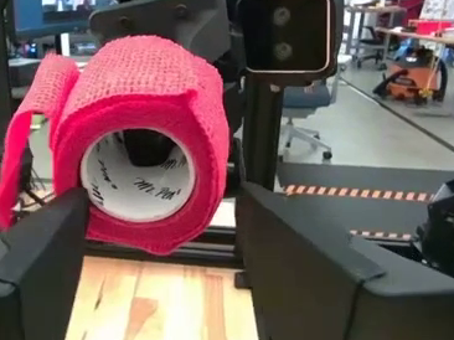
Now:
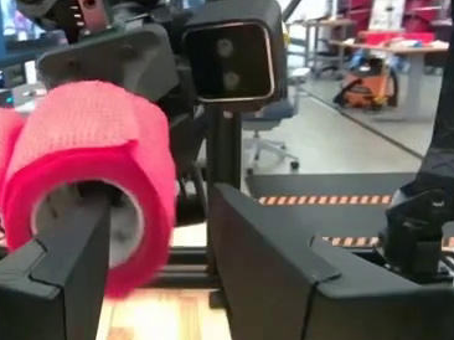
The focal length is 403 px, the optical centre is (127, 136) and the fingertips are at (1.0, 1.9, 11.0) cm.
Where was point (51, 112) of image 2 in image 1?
[108, 61]
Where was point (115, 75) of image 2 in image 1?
[169, 34]
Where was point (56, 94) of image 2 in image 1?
[113, 46]
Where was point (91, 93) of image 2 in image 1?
[148, 46]
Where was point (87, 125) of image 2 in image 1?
[145, 74]
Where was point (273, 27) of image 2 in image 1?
out of view
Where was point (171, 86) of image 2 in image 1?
[223, 50]
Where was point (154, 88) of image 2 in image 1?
[208, 50]
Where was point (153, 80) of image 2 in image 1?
[206, 42]
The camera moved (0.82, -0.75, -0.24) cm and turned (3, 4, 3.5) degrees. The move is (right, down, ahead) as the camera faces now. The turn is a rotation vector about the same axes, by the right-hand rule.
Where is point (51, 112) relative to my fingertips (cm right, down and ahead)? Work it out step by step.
Match in image 1: (108, 61)
Lens distortion: small
Without the rotation = (108, 61) rotated by (-3, -4, -3.5) degrees = (76, 84)
Parallax in y = 84 - 112 = -28 px
Pixels from centre = 84 - 136 = -52 px
Depth = (focal length * move down - pixels from centre * move ahead) / parallax = (403 * (-0.75) - (-52) * (-0.24)) / (-28) = (-302.25 - 12.48) / (-28) = -314.73 / (-28) = 11.2 cm
Right of the camera = (x - centre x) * depth / focal length = (51 - 127) * 11.2 / 403 = -2.1 cm
Down from the camera = (y - centre y) * depth / focal length = (112 - 136) * 11.2 / 403 = -0.7 cm
From the fingertips = (right, down, depth) - fingertips = (-2.1, -0.7, 11.2) - (1.0, 1.9, 11.0) = (-3.1, -2.6, 0.2) cm
Between the fingers? no
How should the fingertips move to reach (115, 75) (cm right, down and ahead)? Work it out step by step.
Match in image 1: (169, 34)
Lens distortion: small
Without the rotation = (169, 34) rotated by (-3, -4, -3.5) degrees = (135, 55)
Parallax in x = 135 - 115 = 20 px
Pixels from centre = 135 - 127 = 8 px
Depth = (focal length * move right - pixels from centre * move ahead) / parallax = (403 * 0.82 - 8 * (-0.24)) / 20 = (330.46 - (-1.92)) / 20 = 332.38 / 20 = 16.6 cm
Right of the camera = (x - centre x) * depth / focal length = (115 - 127) * 16.6 / 403 = -0.5 cm
Down from the camera = (y - centre y) * depth / focal length = (75 - 136) * 16.6 / 403 = -2.5 cm
From the fingertips = (right, down, depth) - fingertips = (-0.5, -2.5, 16.6) - (1.0, 1.9, 11.0) = (-1.5, -4.4, 5.6) cm
Between the fingers? no
